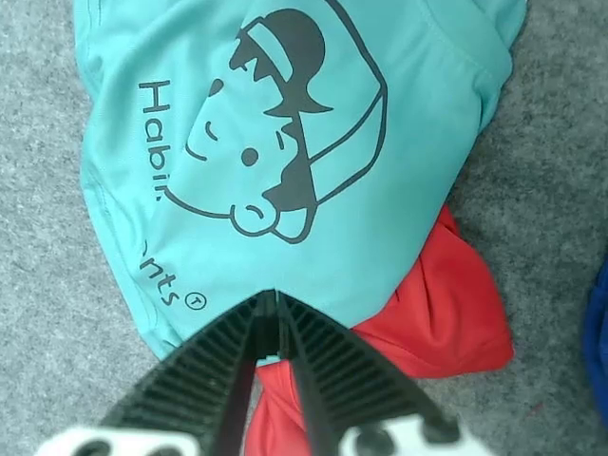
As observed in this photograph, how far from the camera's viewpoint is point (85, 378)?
277 mm

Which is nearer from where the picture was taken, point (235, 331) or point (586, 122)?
point (235, 331)

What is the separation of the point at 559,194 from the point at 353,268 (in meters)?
0.133

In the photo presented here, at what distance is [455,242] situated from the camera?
0.222m

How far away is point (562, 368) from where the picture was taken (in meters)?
0.256

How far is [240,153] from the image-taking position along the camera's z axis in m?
0.223

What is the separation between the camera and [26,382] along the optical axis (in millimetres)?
280

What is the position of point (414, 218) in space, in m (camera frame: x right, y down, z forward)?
(0.056, -0.005, 0.213)

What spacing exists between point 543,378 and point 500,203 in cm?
10.8

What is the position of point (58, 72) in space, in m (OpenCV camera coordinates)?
(-0.150, -0.096, 0.264)

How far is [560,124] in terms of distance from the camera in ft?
0.808

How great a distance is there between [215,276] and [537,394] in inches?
8.02

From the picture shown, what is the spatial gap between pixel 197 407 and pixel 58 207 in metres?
0.233

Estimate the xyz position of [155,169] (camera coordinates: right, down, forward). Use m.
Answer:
(-0.082, -0.033, 0.241)

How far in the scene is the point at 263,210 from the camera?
0.224 m

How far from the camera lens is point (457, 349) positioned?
0.229 m

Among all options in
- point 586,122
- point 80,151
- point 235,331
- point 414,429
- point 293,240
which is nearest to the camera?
point 414,429

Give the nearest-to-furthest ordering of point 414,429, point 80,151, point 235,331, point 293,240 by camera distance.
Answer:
point 414,429
point 235,331
point 293,240
point 80,151

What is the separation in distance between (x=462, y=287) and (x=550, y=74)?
0.133 m

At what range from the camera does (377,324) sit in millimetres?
234

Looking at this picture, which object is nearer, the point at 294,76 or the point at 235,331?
the point at 235,331

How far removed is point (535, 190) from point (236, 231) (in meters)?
0.173

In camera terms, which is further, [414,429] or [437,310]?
[437,310]
